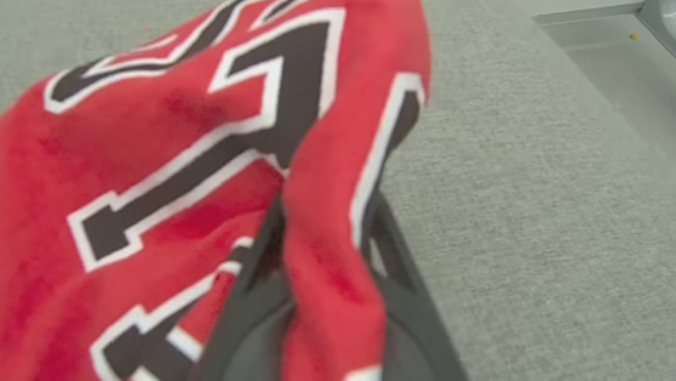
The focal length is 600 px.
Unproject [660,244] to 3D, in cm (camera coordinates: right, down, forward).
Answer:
(12.0, 2.0, 22.8)

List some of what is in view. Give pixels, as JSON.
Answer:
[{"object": "garment", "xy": [160, 205]}]

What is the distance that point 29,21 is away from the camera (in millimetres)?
260

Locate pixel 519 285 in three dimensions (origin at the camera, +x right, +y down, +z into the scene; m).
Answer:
(0.062, 0.032, 0.210)

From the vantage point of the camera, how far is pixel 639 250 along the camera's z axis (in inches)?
8.87

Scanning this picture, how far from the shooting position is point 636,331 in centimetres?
20.5

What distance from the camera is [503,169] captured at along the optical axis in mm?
242

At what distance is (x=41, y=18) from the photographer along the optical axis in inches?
10.32

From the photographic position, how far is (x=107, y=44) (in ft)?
0.838

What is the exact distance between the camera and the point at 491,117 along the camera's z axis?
0.260 m

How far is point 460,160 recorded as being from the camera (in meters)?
0.242
